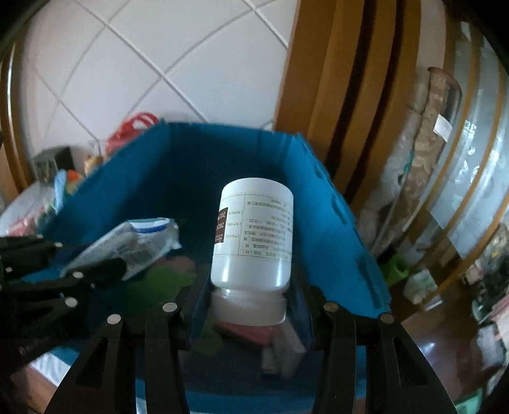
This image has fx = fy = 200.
In image coordinates, is the white pill bottle located right or left of the packet?
A. right
B. left
A
Keeping the bin near column 337, row 217 where it is, which way must the white pill bottle be moved to reach it, right or left?
A. left
B. right
B
compared to the packet, is the bin near column 337, row 217 farther from or closer to the camera?
A. farther
B. closer
A
Does sliding the bin near column 337, row 217 across to the white pill bottle bring it closer to the camera or take it farther from the camera?
A. closer
B. farther
A
Would you say the white pill bottle is narrower than 10cm?
A. No
B. Yes
B
